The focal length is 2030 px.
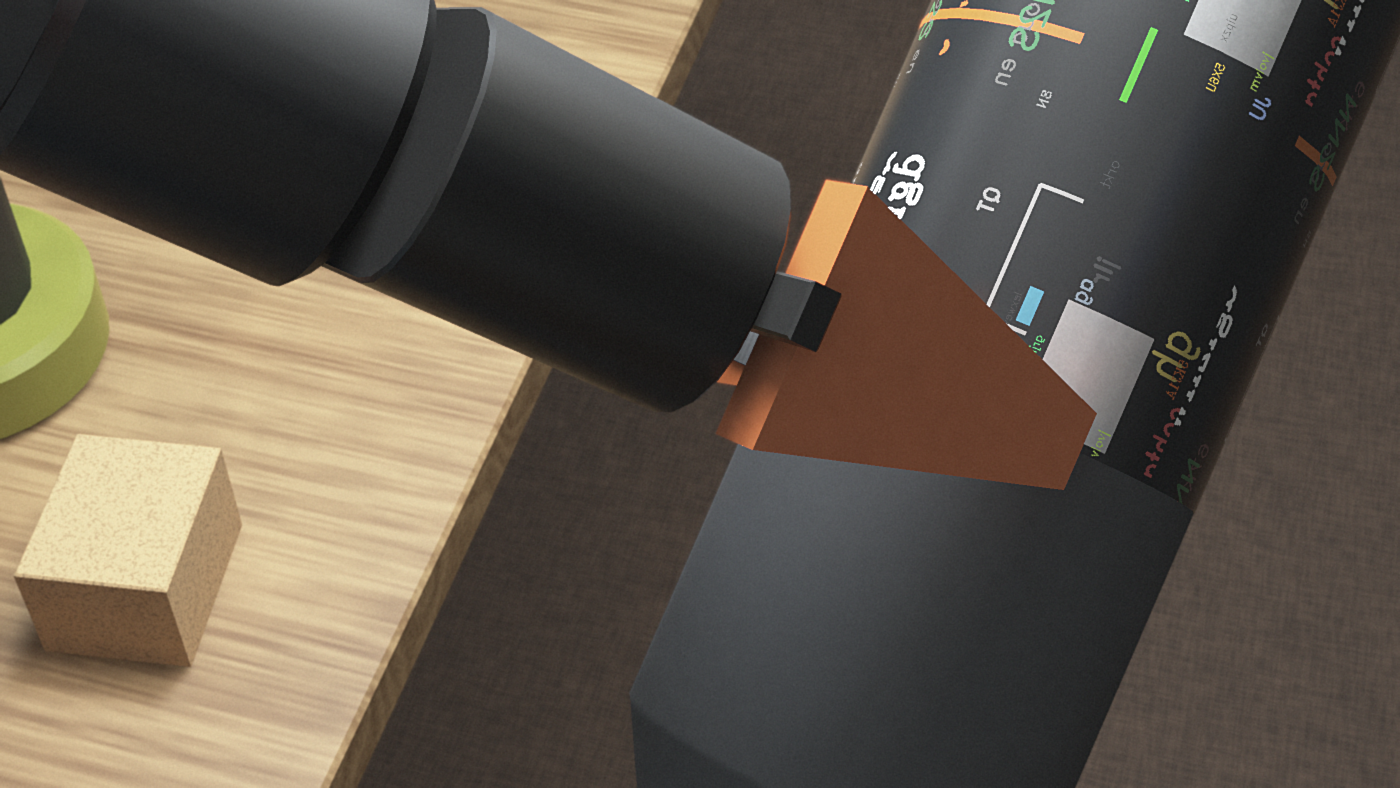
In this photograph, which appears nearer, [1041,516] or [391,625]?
[1041,516]

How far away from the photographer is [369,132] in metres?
0.315

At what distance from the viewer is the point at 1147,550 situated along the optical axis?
0.378 meters

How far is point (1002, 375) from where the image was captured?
34.2cm

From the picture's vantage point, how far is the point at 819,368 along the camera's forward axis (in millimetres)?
323

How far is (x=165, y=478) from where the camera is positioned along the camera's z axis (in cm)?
69.9

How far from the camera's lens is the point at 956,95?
1.246 feet

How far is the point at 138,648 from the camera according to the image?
0.695m

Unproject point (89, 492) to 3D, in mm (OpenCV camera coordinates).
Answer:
(-208, 34, 695)

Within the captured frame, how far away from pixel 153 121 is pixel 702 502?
1.471m

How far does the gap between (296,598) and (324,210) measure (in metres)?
0.422

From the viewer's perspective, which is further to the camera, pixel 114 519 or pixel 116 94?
pixel 114 519

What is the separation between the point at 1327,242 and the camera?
1.981 m

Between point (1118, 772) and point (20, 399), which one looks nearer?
point (20, 399)

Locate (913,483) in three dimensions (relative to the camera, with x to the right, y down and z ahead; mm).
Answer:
(38, 16, 365)

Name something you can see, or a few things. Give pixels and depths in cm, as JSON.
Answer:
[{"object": "box", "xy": [130, 550], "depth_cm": 67.8}]

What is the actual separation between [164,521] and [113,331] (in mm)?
149

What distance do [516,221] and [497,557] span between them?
1442 millimetres
